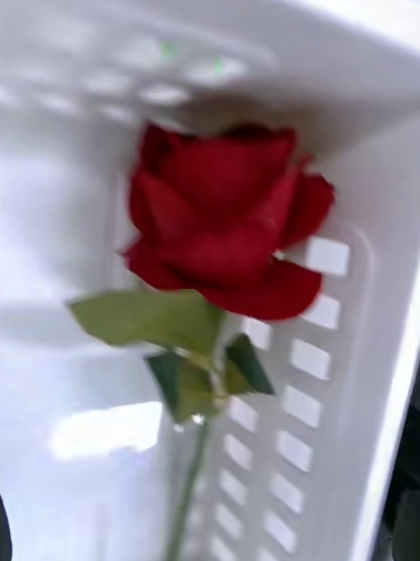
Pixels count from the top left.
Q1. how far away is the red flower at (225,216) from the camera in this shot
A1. Roughly 16.6 centimetres.

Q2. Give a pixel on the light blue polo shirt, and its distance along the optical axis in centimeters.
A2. This image doesn't seem to have a light blue polo shirt in it.

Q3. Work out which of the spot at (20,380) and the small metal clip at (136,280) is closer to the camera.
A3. This photo doesn't show any small metal clip.

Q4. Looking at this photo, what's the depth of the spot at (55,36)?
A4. 12.6 centimetres.

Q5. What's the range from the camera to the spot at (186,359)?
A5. Maybe 19.7 centimetres.

